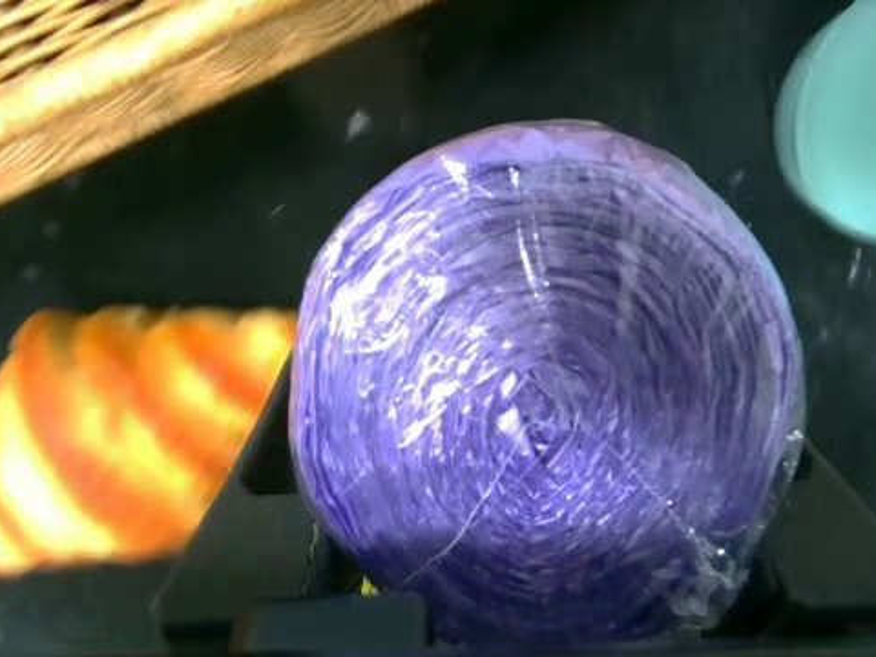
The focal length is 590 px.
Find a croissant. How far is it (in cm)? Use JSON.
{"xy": [79, 438], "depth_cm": 15.6}
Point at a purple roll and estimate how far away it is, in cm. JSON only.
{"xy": [544, 365], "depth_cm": 7.0}
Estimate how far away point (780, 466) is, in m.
0.07
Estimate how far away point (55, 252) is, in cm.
18.9
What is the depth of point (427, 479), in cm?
7.1
